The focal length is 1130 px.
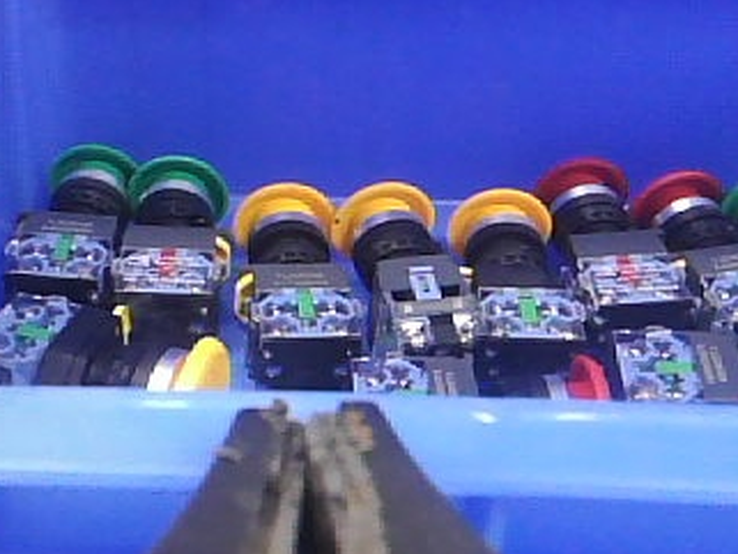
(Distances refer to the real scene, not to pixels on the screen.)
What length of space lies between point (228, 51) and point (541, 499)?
12.28 inches

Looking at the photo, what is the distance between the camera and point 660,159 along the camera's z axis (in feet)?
1.492

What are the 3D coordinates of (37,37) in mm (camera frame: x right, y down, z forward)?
(-120, -87, 402)

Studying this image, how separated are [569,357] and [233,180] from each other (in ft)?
0.518

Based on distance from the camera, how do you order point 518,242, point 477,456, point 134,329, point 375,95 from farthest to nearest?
point 375,95, point 518,242, point 134,329, point 477,456

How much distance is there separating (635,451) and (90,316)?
24.7 centimetres

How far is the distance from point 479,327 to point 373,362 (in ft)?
0.123

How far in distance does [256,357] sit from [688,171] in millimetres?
179

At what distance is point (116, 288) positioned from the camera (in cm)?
36.3

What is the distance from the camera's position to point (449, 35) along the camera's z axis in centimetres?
42.1

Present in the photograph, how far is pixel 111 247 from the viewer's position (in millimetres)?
382

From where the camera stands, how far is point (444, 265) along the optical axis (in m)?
0.376

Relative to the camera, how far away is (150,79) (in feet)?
1.390

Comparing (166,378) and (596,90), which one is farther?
(596,90)

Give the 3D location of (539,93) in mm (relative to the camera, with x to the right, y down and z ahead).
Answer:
(65, -71, 436)

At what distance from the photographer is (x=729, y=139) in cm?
45.2

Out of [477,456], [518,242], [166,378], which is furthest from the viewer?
[518,242]

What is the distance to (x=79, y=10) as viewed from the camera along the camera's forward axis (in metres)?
0.407

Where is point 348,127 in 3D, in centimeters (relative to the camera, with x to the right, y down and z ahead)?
(-0.8, -5.8, 44.0)

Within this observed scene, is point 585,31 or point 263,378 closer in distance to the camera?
point 263,378

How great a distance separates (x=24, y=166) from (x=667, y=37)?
0.794 feet

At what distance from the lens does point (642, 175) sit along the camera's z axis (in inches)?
18.06

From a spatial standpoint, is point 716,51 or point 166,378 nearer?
point 166,378
